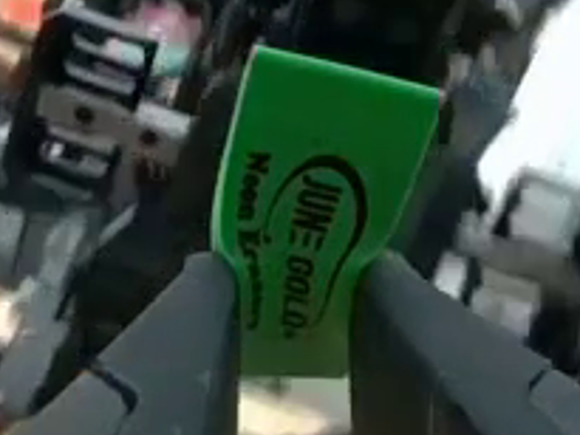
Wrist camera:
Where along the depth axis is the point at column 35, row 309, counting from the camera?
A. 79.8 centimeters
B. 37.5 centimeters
A
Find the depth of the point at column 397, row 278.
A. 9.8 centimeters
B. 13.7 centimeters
A
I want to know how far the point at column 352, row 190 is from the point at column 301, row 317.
1.7 centimeters.
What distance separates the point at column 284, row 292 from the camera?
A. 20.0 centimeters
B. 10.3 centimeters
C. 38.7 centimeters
B
